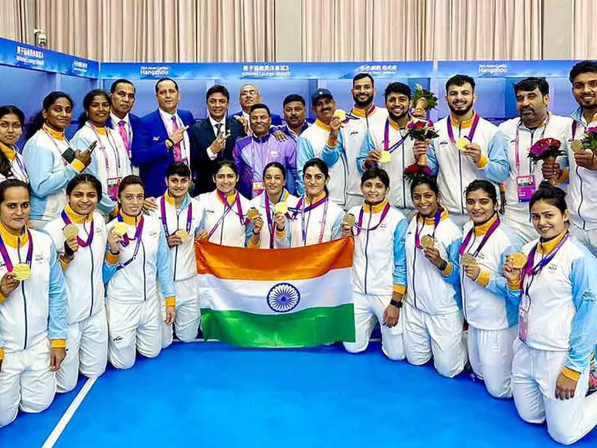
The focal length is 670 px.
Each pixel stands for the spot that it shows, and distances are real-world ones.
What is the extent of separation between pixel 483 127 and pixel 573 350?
7.17 ft

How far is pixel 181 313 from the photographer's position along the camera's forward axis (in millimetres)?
6151

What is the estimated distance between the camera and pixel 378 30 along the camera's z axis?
1403cm

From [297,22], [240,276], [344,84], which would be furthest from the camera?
[297,22]

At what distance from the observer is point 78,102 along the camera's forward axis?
10.7 m

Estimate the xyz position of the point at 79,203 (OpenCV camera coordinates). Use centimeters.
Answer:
(-164, -15, 494)

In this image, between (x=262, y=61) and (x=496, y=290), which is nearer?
(x=496, y=290)

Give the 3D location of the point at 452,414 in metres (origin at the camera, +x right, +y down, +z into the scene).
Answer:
(1.06, 1.32, 4.72)

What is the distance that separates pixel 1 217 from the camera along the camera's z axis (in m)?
4.31

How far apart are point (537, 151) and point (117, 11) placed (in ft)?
35.8

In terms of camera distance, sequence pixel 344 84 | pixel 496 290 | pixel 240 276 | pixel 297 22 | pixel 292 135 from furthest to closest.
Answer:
pixel 297 22 → pixel 344 84 → pixel 292 135 → pixel 240 276 → pixel 496 290

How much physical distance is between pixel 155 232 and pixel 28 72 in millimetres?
4678

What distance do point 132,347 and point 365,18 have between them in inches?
407

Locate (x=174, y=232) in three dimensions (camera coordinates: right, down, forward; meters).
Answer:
(-1.11, 0.07, 5.95)

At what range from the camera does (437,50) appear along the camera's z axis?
14087mm

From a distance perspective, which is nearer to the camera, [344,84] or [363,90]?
[363,90]

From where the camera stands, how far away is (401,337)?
18.9 feet

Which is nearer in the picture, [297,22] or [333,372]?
[333,372]

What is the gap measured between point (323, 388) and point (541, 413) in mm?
1525

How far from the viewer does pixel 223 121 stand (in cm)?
734

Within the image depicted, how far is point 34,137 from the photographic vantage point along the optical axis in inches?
217

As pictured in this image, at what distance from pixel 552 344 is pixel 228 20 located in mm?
11063

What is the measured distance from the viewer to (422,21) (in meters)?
14.1
